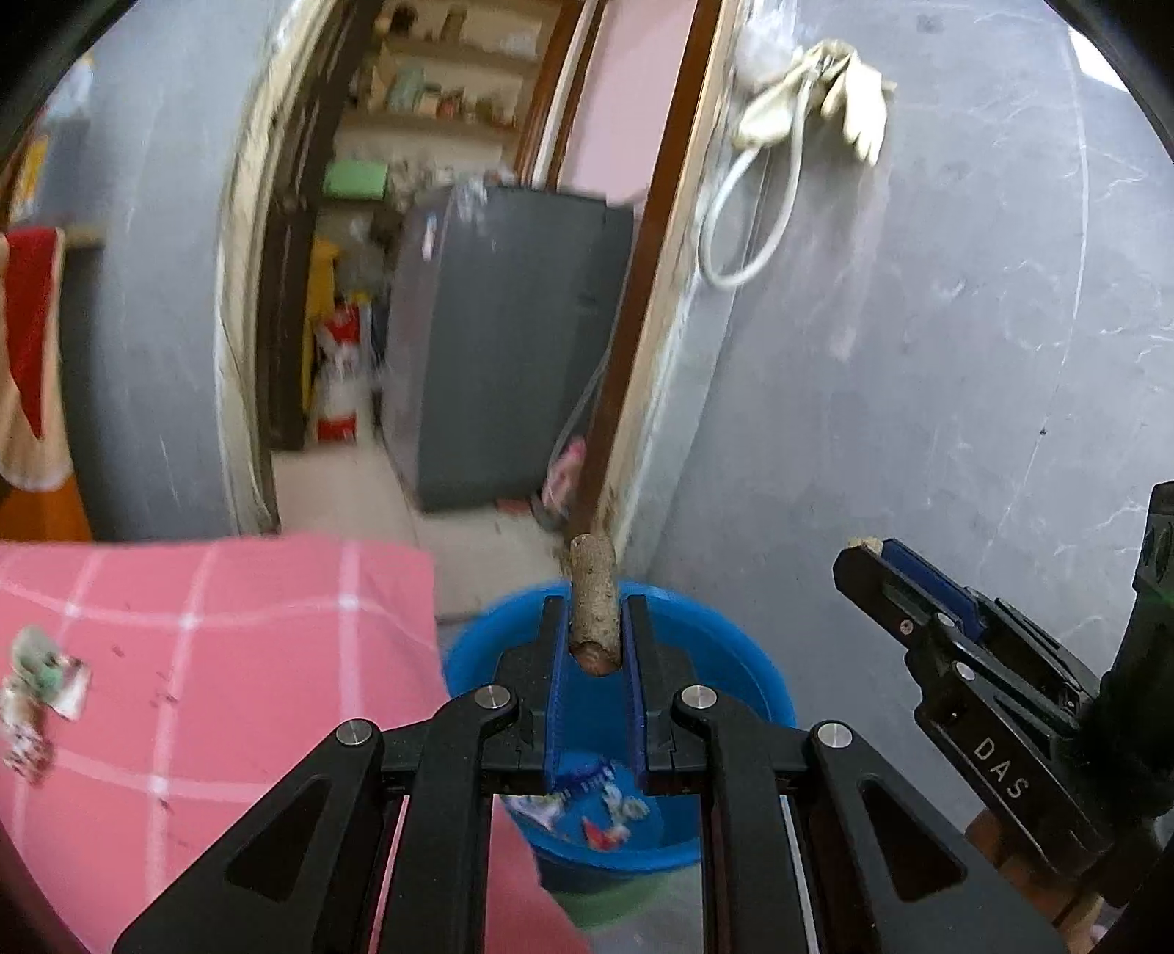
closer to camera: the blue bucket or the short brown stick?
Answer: short brown stick
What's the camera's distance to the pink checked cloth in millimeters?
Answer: 172
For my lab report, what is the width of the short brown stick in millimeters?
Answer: 12
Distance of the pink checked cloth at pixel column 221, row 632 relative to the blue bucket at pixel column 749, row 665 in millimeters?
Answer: 384
